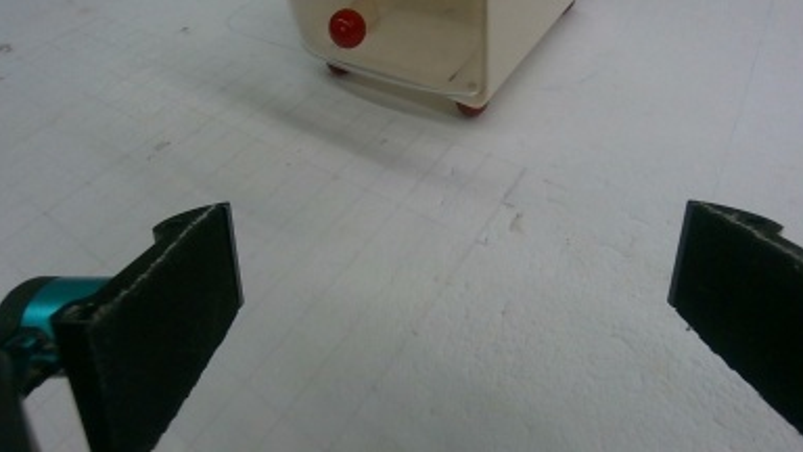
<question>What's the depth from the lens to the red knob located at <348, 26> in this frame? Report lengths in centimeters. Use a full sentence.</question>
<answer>The camera sees the red knob located at <348, 26> at a depth of 20.5 centimeters.</answer>
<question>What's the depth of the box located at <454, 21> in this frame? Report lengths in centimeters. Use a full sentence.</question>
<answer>The camera sees the box located at <454, 21> at a depth of 19.4 centimeters.</answer>
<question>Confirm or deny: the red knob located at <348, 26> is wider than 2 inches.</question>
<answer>no</answer>
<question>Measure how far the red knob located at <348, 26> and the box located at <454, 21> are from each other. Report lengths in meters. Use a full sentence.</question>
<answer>The distance from the red knob located at <348, 26> to the box located at <454, 21> is 0.048 meters.</answer>
